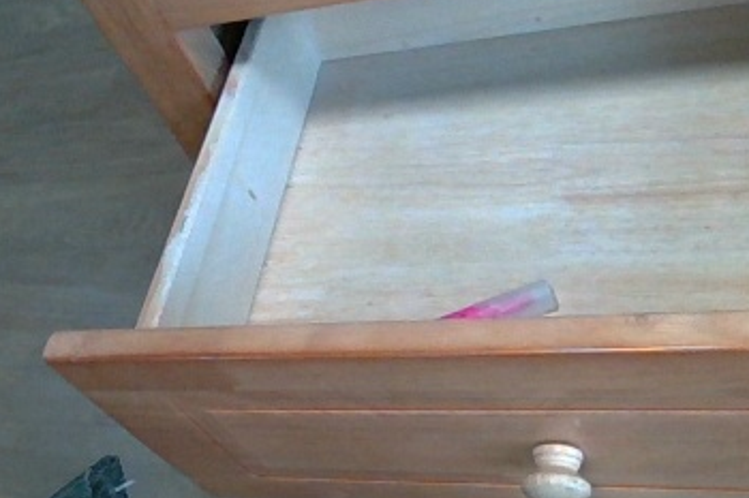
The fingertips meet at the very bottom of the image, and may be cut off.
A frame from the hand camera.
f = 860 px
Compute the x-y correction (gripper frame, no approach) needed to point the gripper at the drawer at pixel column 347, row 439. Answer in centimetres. left: 2.6 centimetres; down: 15.4 centimetres
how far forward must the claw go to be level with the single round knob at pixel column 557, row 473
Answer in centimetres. about 15.6 centimetres
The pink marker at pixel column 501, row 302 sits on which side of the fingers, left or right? right
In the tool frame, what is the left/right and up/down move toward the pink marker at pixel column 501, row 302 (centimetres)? right: 4.2 centimetres; down: 13.1 centimetres
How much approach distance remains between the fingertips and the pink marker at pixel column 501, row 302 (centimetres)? about 25.9 centimetres
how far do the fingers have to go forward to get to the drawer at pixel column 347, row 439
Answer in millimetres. about 190 millimetres
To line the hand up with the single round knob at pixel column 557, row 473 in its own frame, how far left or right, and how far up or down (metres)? right: 0.051 metres; down: 0.141 metres
